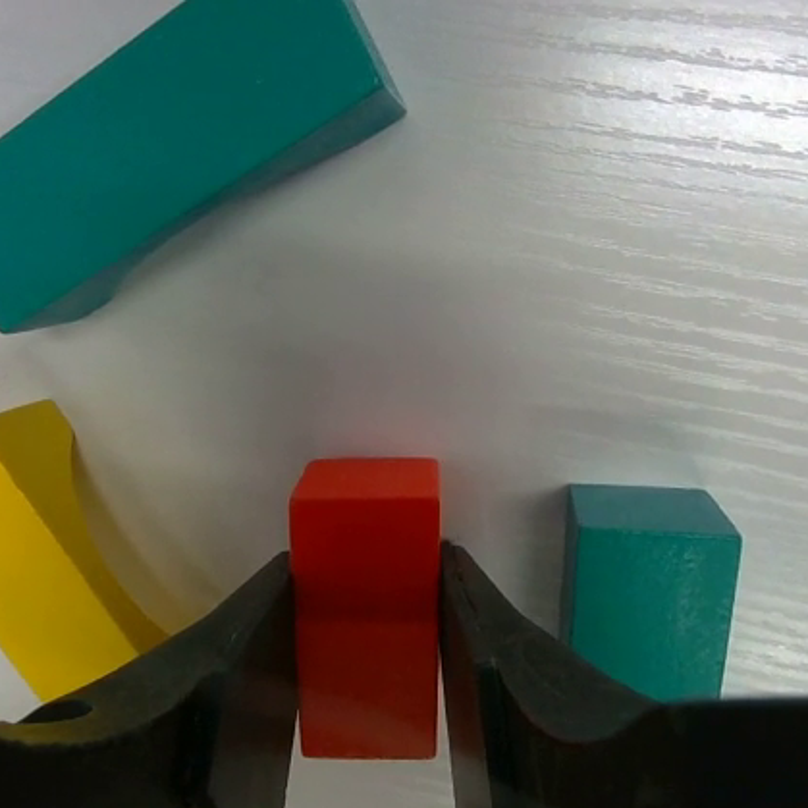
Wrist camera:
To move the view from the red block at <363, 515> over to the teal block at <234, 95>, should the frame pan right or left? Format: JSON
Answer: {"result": "left"}
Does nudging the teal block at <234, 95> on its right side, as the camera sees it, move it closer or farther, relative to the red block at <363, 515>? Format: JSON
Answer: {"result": "farther"}
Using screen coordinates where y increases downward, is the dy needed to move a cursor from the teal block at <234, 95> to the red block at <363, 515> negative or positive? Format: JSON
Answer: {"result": "positive"}
